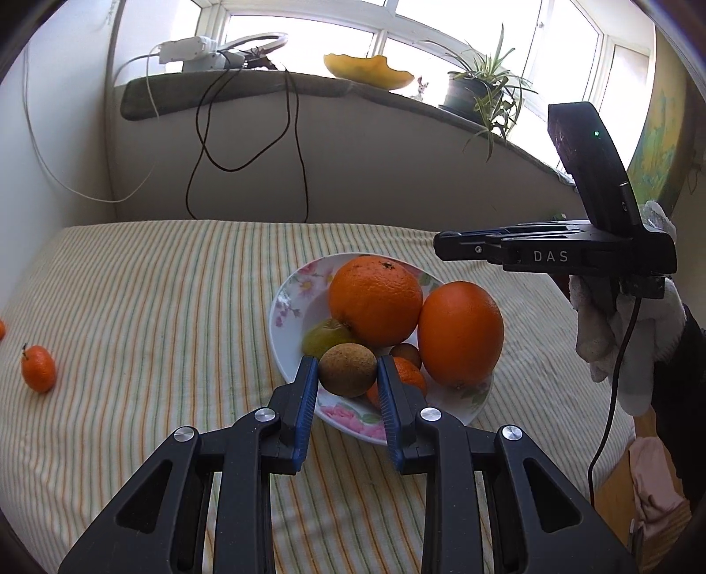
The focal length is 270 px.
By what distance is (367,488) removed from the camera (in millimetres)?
135

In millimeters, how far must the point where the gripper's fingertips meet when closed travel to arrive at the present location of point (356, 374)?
27

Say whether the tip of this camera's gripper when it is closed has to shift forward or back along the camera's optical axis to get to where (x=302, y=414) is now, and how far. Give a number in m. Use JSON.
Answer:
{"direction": "back", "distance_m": 0.051}

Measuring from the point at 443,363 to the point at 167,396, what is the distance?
188 mm

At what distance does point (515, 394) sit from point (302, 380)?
0.218m

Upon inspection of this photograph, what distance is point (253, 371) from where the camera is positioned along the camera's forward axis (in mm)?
181

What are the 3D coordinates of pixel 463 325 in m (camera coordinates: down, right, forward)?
(0.020, 0.073, 0.159)

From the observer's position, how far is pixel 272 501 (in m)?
0.118

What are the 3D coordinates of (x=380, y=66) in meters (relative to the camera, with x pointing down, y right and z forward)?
(-0.393, 0.057, 0.347)

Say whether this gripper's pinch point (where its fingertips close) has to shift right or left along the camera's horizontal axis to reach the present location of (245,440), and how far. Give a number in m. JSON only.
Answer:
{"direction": "left", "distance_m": 0.029}

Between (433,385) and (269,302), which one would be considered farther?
(269,302)

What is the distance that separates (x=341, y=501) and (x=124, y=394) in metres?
0.165

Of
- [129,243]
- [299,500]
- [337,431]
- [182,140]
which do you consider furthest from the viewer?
[182,140]

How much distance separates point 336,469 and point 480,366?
112mm

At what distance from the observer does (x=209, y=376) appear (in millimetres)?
169

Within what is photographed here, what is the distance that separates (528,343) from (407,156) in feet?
1.356

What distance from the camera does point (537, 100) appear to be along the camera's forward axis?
1051 mm

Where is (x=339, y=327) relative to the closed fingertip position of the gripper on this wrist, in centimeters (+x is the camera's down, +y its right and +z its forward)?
(-1.2, -0.5, 4.7)

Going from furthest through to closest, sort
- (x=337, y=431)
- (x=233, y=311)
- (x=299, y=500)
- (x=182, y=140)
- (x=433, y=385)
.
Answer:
(x=182, y=140) > (x=233, y=311) > (x=433, y=385) > (x=337, y=431) > (x=299, y=500)

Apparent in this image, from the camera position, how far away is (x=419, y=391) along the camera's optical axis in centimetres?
9.3

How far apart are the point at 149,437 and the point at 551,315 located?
48.1 cm

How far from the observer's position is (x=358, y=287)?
18.5cm

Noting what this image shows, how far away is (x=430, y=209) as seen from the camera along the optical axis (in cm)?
59.6

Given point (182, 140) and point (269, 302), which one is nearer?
point (269, 302)

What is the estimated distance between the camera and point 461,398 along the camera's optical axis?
0.566 feet

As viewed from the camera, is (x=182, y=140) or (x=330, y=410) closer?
(x=330, y=410)

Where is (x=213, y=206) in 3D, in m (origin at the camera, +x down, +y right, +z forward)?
(-0.169, -0.259, 0.464)
